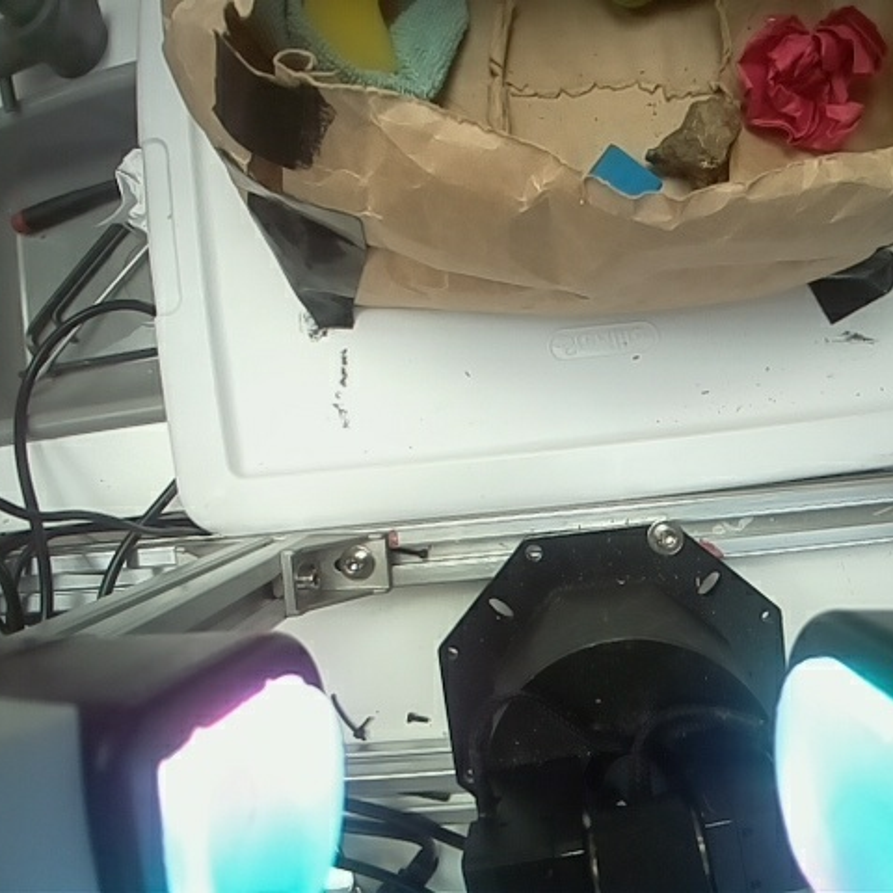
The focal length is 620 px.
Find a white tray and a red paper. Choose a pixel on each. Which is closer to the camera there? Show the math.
White tray: at (624, 400), depth ≈ 29.1 cm
Red paper: at (812, 75), depth ≈ 25.2 cm
Comparison: 25.2 < 29.1
Closer to the camera: red paper
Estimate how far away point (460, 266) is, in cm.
20.9
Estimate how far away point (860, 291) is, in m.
0.28
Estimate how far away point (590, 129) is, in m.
0.29
